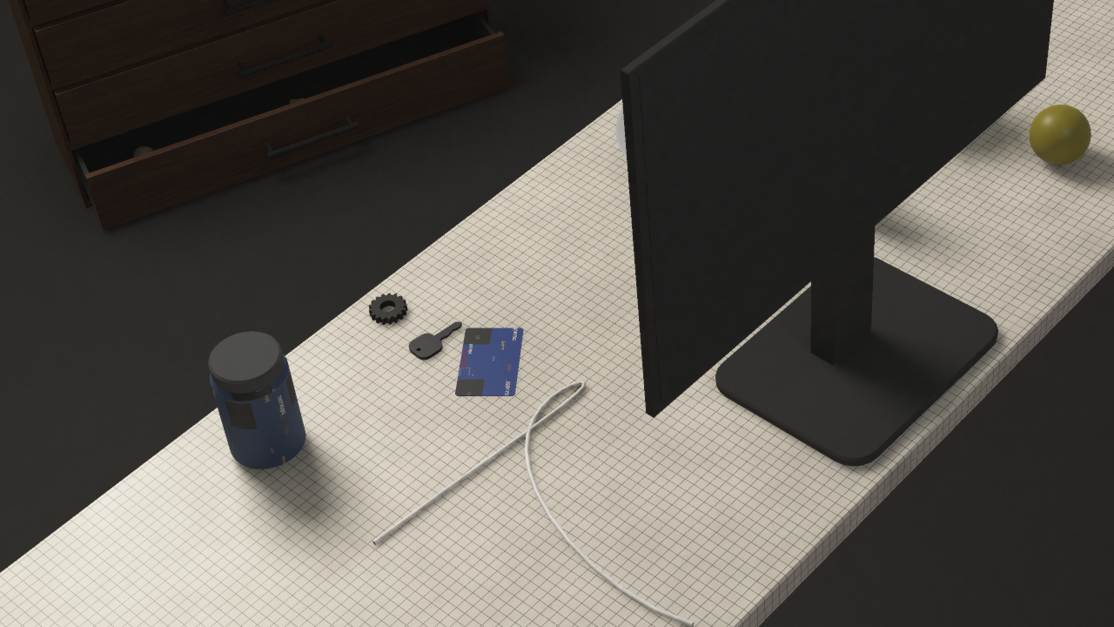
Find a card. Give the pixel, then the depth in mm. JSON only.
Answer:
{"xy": [489, 361], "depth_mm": 1787}

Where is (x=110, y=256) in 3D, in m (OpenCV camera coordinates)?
(-0.749, -0.096, 3.307)

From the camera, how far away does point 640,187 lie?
1359 millimetres

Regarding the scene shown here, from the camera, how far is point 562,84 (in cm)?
354.3

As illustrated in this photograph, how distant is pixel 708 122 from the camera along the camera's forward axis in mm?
1386

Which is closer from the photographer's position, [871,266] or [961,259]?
[871,266]

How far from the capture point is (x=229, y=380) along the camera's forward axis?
5.382ft

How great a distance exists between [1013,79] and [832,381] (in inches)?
12.15

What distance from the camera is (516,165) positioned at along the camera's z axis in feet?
11.123

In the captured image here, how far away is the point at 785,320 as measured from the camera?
178.0 cm

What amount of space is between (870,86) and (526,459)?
435 millimetres

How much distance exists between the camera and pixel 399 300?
184.6 cm

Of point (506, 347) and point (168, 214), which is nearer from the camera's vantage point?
point (506, 347)

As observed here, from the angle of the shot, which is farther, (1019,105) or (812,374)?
(1019,105)

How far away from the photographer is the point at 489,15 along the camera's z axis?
3521mm

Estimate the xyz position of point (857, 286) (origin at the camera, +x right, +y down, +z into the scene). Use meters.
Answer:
(0.260, -0.023, 1.702)

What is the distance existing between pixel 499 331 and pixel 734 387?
0.231 meters

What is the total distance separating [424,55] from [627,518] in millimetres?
2106

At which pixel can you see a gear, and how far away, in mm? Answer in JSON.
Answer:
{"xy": [390, 314], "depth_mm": 1833}
